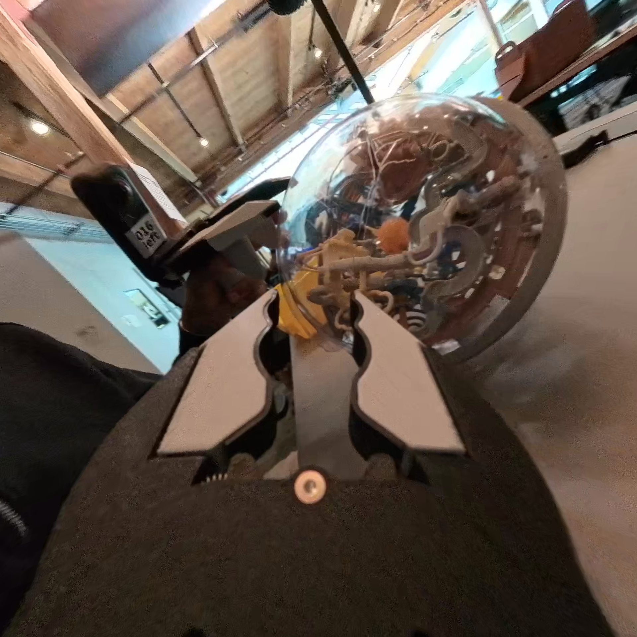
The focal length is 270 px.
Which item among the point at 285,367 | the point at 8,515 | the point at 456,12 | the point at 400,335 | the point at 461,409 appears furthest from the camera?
the point at 456,12

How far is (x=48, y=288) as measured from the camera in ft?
11.181

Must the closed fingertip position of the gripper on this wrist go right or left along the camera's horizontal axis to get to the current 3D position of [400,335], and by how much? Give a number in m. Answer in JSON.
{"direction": "right", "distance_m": 0.031}

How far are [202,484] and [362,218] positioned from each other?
0.486 feet

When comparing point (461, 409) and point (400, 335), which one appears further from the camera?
point (400, 335)

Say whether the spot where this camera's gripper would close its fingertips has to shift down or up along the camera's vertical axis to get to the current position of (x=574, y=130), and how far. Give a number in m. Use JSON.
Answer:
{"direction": "up", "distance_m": 0.381}

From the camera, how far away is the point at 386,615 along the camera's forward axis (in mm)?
38

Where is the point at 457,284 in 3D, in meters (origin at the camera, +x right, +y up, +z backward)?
(0.074, 0.018, -0.142)

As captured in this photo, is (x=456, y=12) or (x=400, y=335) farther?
(x=456, y=12)

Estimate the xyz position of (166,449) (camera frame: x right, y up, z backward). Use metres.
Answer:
(-0.036, -0.031, -0.063)

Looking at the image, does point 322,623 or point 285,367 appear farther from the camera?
point 285,367

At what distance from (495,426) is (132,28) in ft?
9.201

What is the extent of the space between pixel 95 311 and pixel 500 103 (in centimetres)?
463.0

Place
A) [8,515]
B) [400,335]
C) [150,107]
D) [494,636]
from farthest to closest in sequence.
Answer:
[150,107]
[8,515]
[400,335]
[494,636]

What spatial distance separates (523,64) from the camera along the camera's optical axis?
5.251 feet

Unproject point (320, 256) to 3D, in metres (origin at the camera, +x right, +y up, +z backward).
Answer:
(0.001, 0.039, -0.168)

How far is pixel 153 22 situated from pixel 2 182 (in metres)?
2.827

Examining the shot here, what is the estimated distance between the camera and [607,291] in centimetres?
18.8

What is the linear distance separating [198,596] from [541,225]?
0.576 feet

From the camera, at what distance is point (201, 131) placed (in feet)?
15.366

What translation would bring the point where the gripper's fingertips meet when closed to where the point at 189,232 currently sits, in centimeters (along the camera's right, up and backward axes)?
(-12.8, 7.1, -11.2)

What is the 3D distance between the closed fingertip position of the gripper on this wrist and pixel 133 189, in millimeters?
218

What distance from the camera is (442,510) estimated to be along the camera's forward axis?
0.049 meters

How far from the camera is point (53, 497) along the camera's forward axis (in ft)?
0.652

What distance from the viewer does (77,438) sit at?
241mm

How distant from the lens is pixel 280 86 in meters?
4.991

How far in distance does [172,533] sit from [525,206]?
0.586 ft
